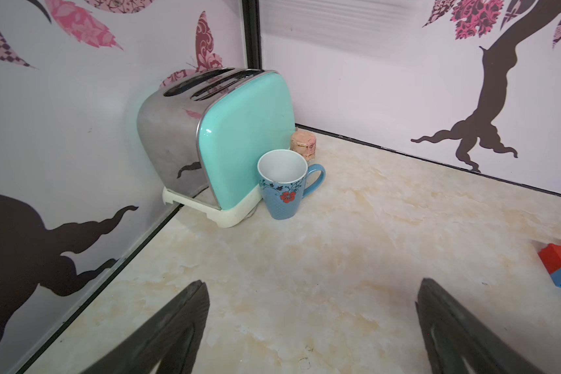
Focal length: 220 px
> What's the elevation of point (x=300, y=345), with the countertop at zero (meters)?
0.000 meters
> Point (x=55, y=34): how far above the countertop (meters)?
0.265 meters
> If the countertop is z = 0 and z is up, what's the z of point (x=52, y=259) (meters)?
0.034 meters
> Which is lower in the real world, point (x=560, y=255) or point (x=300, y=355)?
point (x=300, y=355)
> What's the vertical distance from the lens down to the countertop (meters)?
0.339 meters
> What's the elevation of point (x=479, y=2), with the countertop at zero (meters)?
0.318 meters
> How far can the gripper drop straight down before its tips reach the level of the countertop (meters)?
0.239 meters
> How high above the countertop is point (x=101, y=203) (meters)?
0.058 meters
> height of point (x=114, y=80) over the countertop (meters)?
0.205 meters
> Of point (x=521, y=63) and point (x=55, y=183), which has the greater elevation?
point (x=521, y=63)
